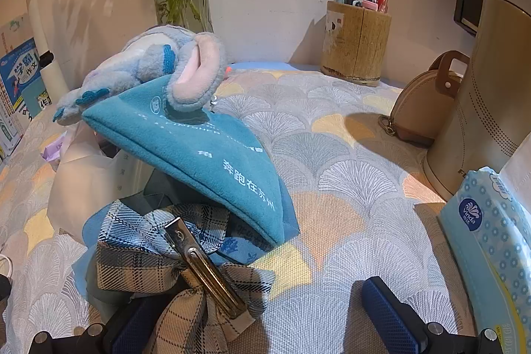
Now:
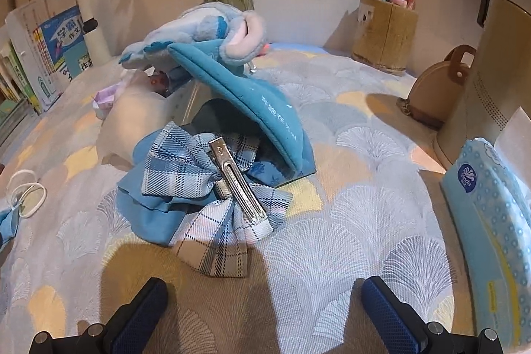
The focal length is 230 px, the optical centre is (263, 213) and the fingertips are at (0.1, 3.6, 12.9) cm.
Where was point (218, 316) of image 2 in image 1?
out of view
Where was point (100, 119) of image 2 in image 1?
[55, 173]
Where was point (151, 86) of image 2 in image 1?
[96, 142]
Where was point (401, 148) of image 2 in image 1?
[392, 181]
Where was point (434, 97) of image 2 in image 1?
[422, 113]
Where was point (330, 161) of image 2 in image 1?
[314, 214]
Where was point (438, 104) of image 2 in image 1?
[427, 120]
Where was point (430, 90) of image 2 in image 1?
[417, 105]
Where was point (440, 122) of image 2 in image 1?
[430, 140]
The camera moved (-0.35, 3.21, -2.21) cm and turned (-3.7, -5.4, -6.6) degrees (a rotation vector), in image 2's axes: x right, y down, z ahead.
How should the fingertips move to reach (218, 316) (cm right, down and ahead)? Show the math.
In image 1: out of view, so can't triangulate
Depth ≈ 10.0 cm
Right of the camera ≈ -2.1 cm
Down from the camera ≈ 4.9 cm
Offset = (right, down, depth) − fingertips = (-2.1, 4.9, 10.0) − (0.1, 3.6, 12.9) = (-2.2, 1.3, -2.9) cm
Between the fingers? maybe
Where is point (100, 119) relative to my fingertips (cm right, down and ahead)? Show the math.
In image 1: (55, 173)
Lens distortion: too large to triangulate
Depth ≈ 20.4 cm
Right of the camera ≈ -19.2 cm
Down from the camera ≈ -11.1 cm
Offset = (right, down, depth) − fingertips = (-19.2, -11.1, 20.4) − (0.1, 3.6, 12.9) = (-19.3, -14.7, 7.5) cm
Between the fingers? no
